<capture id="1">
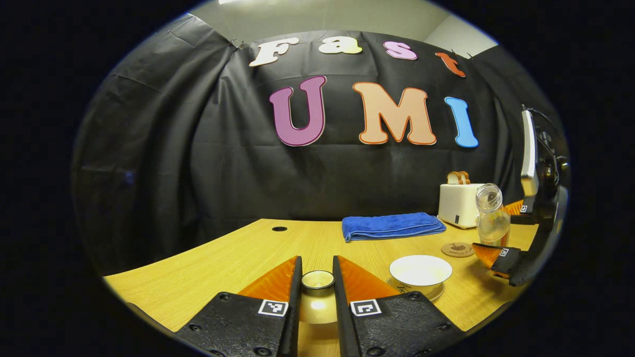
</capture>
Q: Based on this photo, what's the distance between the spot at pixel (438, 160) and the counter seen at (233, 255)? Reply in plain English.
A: Straight line: 0.802m.
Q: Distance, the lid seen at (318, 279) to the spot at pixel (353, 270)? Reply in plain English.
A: Roughly 0.029m.
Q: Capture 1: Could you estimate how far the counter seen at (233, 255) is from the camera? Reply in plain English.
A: 0.309m, roughly.
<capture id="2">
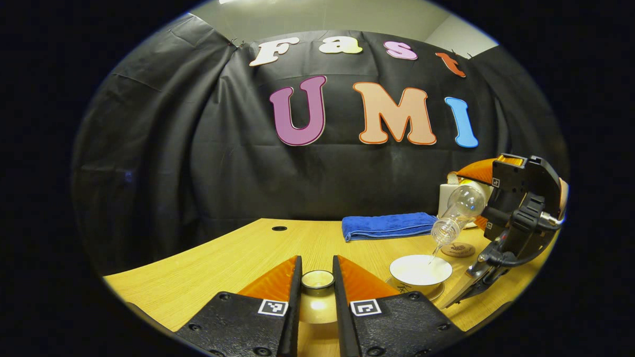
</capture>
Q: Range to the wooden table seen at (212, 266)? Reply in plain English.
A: Approximately 0.239m.
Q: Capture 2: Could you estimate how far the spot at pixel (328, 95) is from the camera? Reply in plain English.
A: Roughly 0.663m.
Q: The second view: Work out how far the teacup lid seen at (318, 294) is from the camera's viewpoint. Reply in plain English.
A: The camera is 0.090m from the teacup lid seen at (318, 294).
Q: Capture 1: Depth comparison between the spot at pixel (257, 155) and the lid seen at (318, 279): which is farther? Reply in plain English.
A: That's the spot at pixel (257, 155).
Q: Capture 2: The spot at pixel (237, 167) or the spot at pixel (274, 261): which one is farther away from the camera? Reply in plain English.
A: It would be the spot at pixel (237, 167).
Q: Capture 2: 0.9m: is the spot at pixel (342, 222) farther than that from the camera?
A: No
